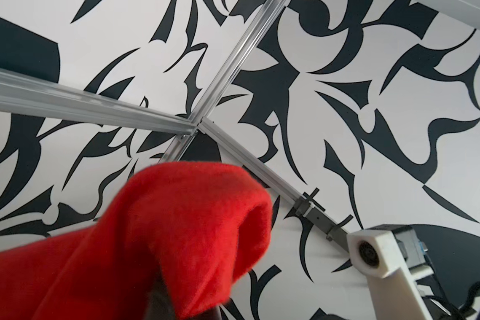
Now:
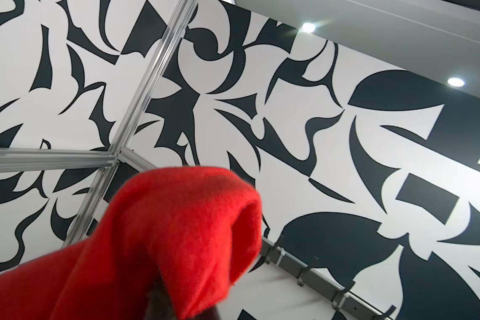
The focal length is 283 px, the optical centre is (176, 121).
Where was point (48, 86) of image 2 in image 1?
[165, 39]
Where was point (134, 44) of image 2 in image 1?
[242, 6]
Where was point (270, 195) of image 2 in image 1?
[369, 196]
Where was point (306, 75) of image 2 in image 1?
[440, 67]
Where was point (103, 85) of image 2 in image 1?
[205, 47]
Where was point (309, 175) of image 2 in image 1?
[424, 181]
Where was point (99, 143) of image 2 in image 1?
[183, 109]
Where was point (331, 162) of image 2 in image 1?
[456, 172]
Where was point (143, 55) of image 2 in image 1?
[244, 19]
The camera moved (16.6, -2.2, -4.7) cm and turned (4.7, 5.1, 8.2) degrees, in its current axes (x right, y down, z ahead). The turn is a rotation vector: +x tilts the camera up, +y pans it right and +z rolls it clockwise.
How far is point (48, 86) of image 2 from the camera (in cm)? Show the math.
In image 1: (165, 39)
Lens distortion: small, but non-square pixels can throw off triangulation
Estimated depth ≈ 54.3 cm
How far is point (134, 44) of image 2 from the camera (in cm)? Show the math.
In image 1: (242, 6)
Lens distortion: small, but non-square pixels can throw off triangulation
Estimated depth ≈ 71.8 cm
